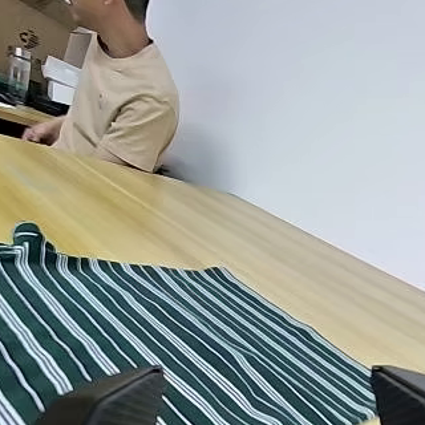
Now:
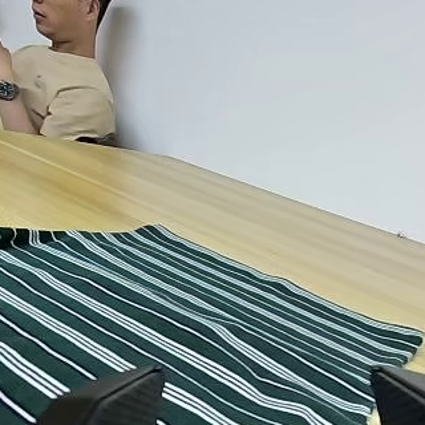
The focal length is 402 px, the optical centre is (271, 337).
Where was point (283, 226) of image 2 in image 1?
[317, 273]
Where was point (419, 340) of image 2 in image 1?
hidden
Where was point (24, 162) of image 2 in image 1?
[111, 193]
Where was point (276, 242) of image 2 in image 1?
[307, 288]
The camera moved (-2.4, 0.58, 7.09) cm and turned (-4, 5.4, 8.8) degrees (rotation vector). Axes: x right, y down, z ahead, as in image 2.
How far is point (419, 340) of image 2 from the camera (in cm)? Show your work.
Match in image 1: hidden, so can't triangulate
Depth by eye ≈ 32.9 cm
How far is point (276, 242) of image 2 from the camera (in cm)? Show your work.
Match in image 1: (307, 288)
Lens distortion: small
Without the rotation = (307, 288) rotated by (4, -5.4, -8.8) degrees = (259, 257)
Disparity in x = 259 − 276 = -17 px
Pixels from centre = 259 − 271 = -12 px
Depth = (focal length × move right − pixels from centre × move ahead) ÷ disparity = (402 × (-2.4) − (-12) × 7.09) ÷ (-17) = (-964.8 − (-85.08)) ÷ (-17) = -879.72 ÷ (-17) = 51.7 cm
